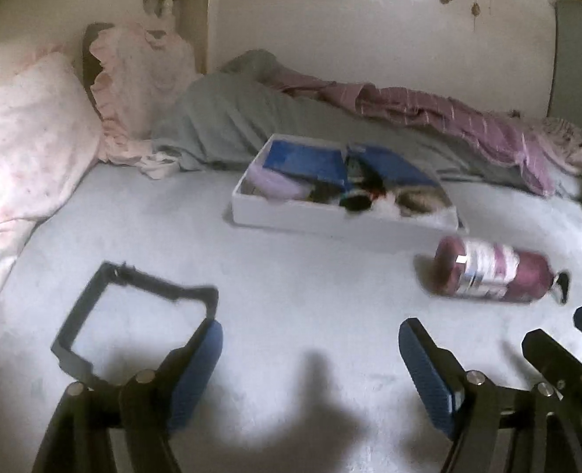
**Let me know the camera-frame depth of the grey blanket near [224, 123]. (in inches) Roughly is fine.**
I'd say 16 inches.

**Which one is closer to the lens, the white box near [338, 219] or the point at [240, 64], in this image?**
the white box near [338, 219]

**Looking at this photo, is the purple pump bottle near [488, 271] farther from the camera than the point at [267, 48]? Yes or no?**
No.

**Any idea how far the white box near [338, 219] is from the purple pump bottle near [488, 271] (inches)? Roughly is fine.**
Roughly 6 inches in a straight line.

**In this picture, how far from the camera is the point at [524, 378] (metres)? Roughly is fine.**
I'd estimate 0.14 metres.

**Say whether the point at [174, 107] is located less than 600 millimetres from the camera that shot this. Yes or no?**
Yes.

